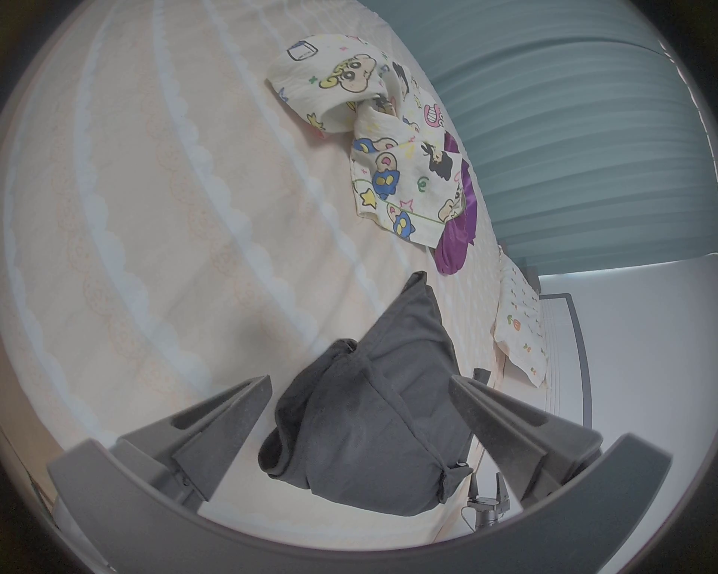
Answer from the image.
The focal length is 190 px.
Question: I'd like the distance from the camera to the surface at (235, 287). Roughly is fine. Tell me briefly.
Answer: 0.11m or so.

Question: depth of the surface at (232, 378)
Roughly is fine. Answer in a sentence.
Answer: Its depth is about 0.10m.

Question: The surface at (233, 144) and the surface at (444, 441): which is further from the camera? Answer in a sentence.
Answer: It's the surface at (444, 441).

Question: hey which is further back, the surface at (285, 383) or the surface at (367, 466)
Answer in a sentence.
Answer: The surface at (367, 466) is more distant.

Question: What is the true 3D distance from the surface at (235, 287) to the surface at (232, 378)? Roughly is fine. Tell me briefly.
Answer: Somewhere around 0.06m.

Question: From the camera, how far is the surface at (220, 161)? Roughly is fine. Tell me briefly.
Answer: About 0.11m from the camera.

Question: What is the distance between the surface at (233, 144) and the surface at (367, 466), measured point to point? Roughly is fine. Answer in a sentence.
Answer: It's about 0.32m.

